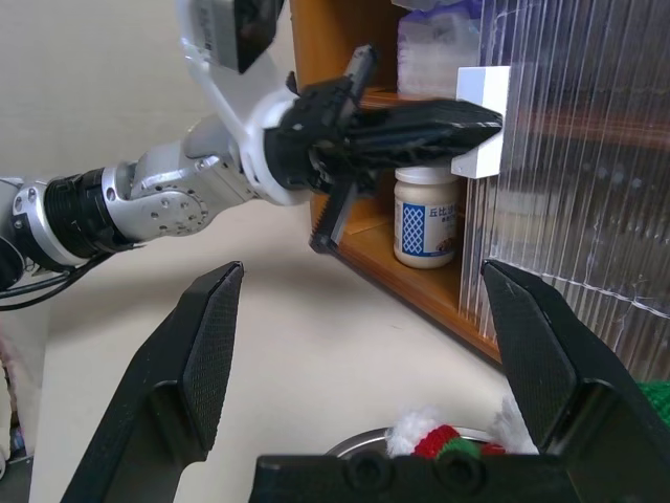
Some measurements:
- Is the surface at (582,249) nearer the camera than the surface at (296,311), or is it the reverse?
- the surface at (582,249)
- I need to know if the white bottle seen at (427,219) is closer than 260 millimeters to the camera.
- no
- Is the surface at (598,271) in front of the surface at (459,127), as seen from the camera?
- no
